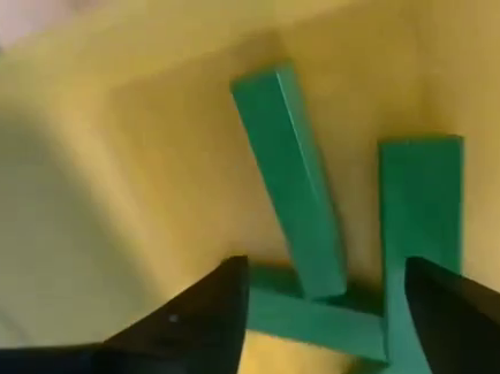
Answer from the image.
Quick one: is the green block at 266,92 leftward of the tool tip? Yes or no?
yes
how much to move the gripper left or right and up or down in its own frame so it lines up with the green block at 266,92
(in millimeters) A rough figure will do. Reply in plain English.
Move 20 mm left and 49 mm up.
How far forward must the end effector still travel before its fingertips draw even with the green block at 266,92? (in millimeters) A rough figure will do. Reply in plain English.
12 mm or so.
